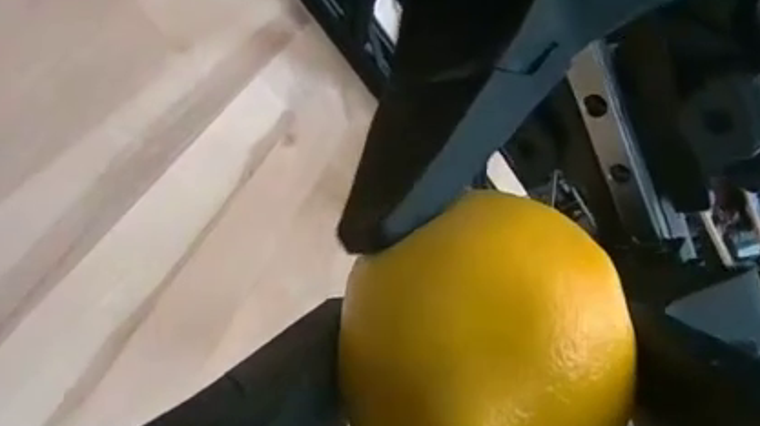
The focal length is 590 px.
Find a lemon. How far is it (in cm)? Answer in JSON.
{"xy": [487, 337], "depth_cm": 8.0}
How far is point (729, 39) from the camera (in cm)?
14.5
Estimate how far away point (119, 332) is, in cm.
32.1
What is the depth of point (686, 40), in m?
0.147
